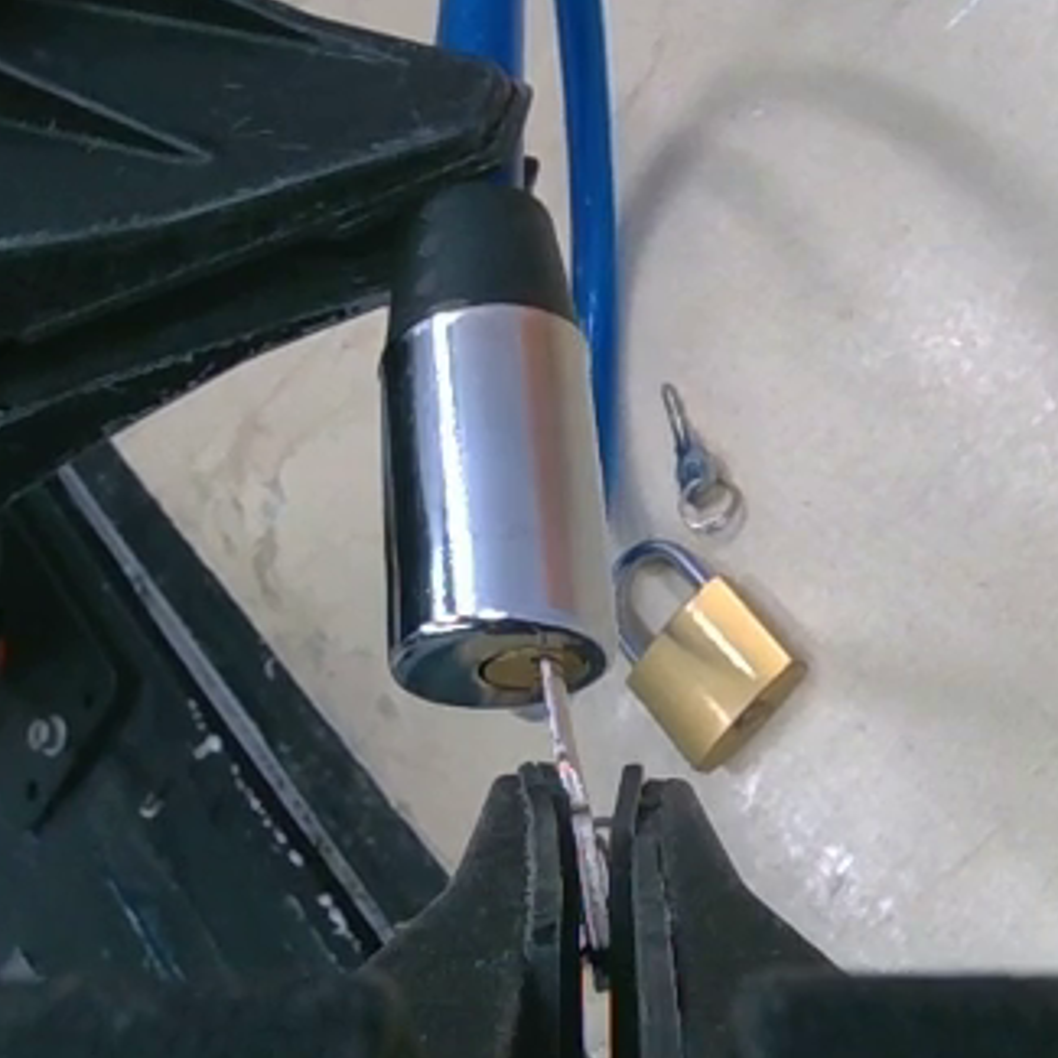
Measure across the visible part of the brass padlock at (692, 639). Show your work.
Actual size ≈ 3.6 cm
Endpoints: (635, 692), (740, 595)
Size in the image = √((740 - 635)² + (692 - 595)²) = 143 px
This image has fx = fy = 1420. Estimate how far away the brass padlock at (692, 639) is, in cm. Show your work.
Depth = focal length × actual size / size in the image = 1420 × 3.6 / 143 = 35.7 cm
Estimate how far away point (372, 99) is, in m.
0.173
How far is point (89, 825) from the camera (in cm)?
46.7
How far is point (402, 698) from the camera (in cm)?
40.7
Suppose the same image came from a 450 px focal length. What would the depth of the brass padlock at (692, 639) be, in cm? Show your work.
Depth = focal length × actual size / size in the image = 450 × 3.6 / 143 = 11.3 cm
